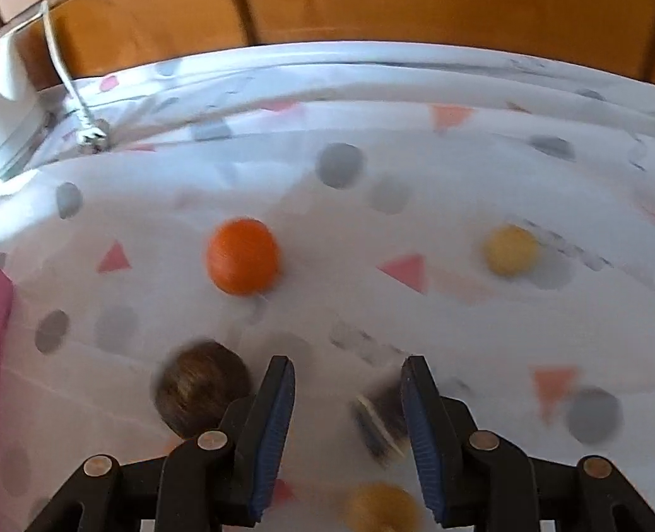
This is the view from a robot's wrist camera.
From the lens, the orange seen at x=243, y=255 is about 18 cm away.
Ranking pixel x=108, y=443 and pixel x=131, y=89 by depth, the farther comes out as pixel x=131, y=89.
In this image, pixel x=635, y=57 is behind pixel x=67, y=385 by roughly 5 cm.
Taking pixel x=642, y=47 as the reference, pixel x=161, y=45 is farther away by 12 cm.
